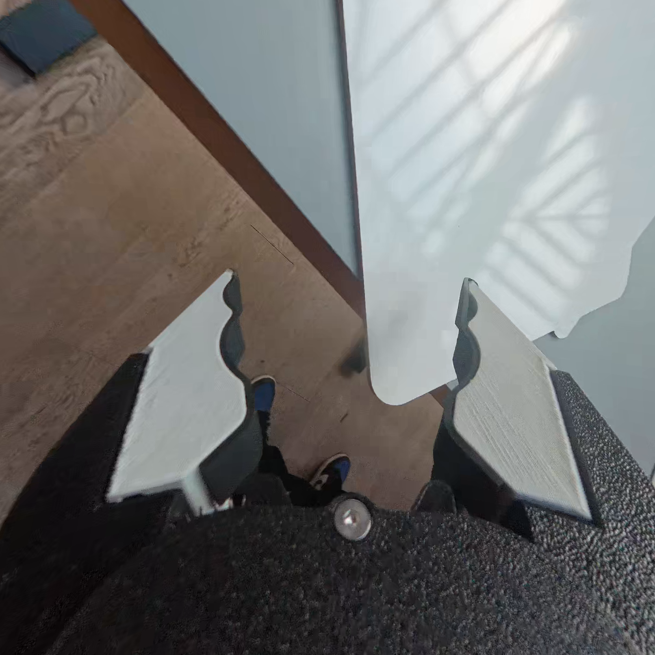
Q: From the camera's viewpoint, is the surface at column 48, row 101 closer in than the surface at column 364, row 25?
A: no
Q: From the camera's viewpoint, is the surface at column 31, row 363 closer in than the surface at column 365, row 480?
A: yes
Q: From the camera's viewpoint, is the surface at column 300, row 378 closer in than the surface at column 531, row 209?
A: no
